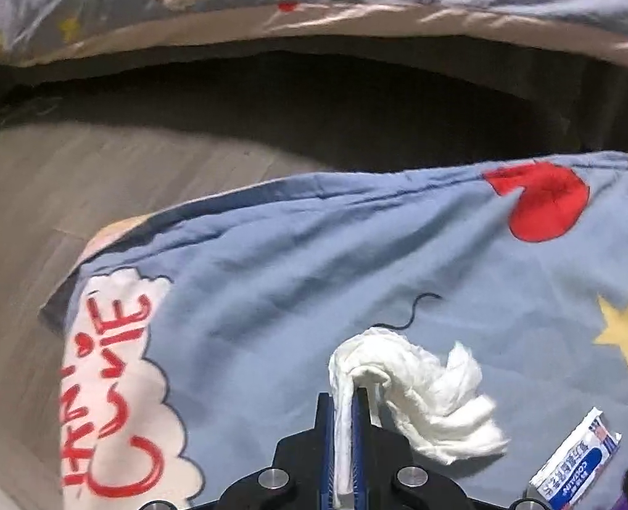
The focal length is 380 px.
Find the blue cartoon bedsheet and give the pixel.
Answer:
[345,274]

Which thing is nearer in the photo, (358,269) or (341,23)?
(358,269)

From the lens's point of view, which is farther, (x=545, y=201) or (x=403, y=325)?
(x=545, y=201)

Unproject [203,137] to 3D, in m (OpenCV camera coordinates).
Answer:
(-0.209, -0.226, 0.674)

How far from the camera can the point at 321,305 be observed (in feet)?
0.58

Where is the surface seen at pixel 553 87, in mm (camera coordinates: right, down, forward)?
(327, -253, 424)

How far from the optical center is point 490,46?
0.42 meters

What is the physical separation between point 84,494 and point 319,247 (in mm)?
162

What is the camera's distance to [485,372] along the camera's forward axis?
0.520 ft

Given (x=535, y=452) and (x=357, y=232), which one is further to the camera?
(x=357, y=232)

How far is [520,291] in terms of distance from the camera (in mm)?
182

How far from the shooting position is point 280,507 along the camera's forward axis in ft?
0.21

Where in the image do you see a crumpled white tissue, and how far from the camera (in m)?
[431,397], 0.128 m

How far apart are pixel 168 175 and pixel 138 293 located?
1.597 feet

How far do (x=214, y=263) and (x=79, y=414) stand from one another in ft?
0.34

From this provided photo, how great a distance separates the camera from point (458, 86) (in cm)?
76.7

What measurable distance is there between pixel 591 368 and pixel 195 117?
768mm

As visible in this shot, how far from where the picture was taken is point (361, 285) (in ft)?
0.60

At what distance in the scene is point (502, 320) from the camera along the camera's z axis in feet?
0.57
